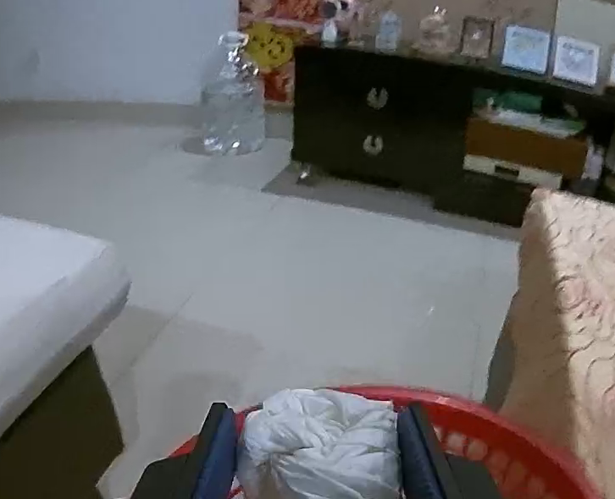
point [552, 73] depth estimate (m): 1.27
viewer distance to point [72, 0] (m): 2.03
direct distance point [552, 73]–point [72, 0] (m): 2.00
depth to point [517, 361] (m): 0.54
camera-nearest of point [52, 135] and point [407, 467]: point [407, 467]
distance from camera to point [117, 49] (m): 2.09
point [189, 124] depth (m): 2.12
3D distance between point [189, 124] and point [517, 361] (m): 1.85
